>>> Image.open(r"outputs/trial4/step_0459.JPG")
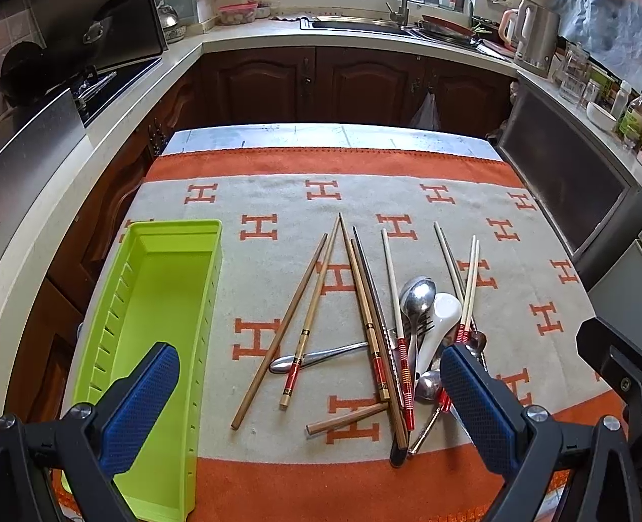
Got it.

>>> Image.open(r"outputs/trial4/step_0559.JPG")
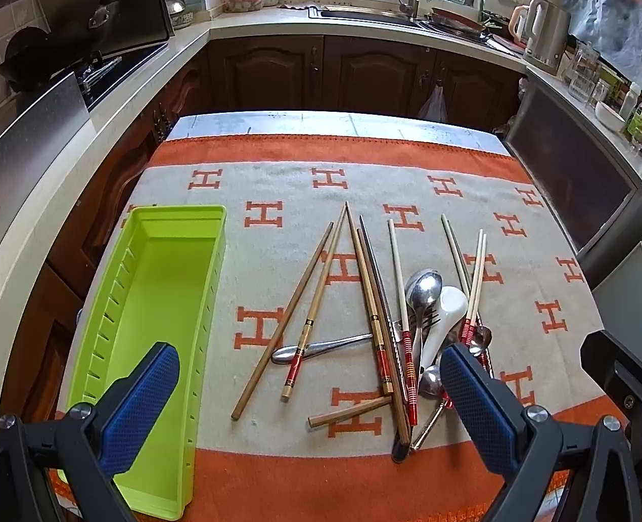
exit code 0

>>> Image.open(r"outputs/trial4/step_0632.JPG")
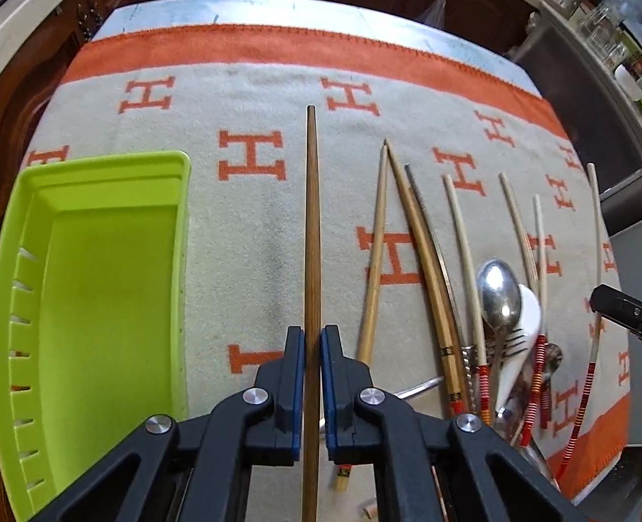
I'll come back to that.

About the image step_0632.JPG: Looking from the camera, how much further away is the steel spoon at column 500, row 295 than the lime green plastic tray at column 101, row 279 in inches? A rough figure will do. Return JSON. {"value_in": 2}
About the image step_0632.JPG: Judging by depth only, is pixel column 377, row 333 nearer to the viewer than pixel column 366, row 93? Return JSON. {"value": true}
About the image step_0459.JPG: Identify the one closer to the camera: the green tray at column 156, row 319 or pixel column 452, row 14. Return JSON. {"value": "green tray at column 156, row 319"}
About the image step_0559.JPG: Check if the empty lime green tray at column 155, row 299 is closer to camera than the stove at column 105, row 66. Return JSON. {"value": true}
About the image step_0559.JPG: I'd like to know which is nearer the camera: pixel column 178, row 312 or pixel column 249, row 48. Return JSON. {"value": "pixel column 178, row 312"}
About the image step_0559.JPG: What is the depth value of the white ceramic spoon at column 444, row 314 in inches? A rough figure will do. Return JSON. {"value_in": 11}
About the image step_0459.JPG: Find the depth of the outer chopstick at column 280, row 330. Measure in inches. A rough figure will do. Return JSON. {"value_in": 11}
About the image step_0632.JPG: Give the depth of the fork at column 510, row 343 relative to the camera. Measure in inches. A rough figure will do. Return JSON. {"value_in": 7}
